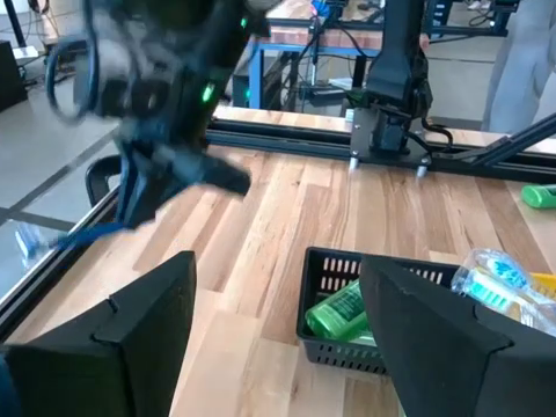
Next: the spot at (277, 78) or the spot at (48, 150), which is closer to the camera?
the spot at (277, 78)

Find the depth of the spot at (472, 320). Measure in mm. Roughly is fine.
70 mm

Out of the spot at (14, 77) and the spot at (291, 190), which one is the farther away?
the spot at (14, 77)

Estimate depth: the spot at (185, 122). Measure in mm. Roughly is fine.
291 mm

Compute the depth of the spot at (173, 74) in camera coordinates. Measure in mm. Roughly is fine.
271 mm

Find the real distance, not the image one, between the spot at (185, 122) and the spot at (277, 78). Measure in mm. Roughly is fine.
1964 mm

